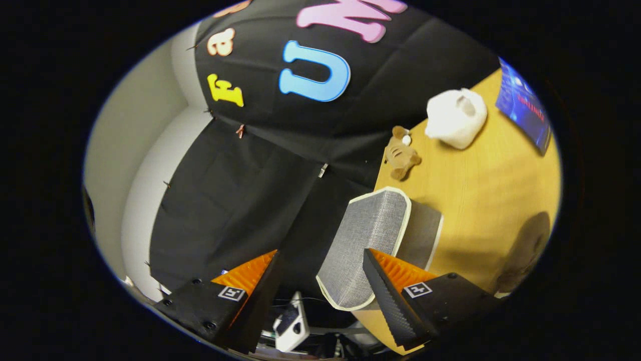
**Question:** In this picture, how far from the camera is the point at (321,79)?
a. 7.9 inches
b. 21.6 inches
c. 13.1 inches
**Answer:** b.

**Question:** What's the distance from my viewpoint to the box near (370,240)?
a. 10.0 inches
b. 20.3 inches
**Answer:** a.

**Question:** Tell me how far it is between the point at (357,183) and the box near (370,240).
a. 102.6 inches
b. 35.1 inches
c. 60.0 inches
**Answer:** b.

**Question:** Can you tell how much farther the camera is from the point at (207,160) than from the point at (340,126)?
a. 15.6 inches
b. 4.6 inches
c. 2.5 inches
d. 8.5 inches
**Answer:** d.

